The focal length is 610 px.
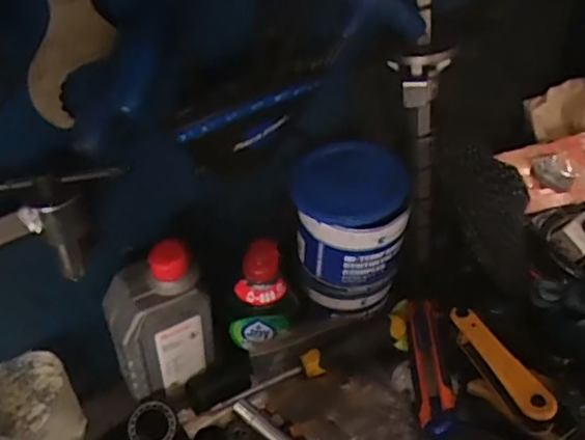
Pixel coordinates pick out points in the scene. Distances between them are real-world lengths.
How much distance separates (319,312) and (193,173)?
0.193 metres

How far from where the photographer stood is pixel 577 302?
1.963ft

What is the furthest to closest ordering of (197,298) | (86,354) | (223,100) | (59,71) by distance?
(86,354)
(197,298)
(223,100)
(59,71)

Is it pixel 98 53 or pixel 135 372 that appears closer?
pixel 98 53

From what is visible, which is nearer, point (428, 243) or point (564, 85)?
point (428, 243)

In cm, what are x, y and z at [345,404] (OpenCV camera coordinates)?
(5.0, 17.3, 57.7)

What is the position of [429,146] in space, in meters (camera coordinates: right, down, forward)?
(0.125, -0.066, 0.559)

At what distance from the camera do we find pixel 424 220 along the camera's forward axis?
61.0 cm

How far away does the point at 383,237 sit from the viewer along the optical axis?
522mm

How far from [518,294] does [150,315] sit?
358mm

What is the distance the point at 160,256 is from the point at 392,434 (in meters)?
0.262

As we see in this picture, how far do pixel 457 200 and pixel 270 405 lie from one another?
26.3 centimetres

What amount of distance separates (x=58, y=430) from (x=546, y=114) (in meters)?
0.616

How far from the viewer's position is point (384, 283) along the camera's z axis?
57.9 centimetres

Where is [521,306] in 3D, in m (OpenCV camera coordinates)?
(0.226, 0.085, 0.606)

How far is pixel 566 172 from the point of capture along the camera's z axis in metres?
0.687

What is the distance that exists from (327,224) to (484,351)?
7.62 inches

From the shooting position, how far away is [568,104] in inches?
28.55

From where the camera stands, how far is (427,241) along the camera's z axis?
2.046ft

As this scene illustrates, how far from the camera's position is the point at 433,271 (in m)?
0.630

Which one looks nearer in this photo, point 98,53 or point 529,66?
point 98,53

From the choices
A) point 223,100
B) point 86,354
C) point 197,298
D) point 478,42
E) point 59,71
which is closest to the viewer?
point 59,71

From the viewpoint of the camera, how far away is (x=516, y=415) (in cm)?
53.8
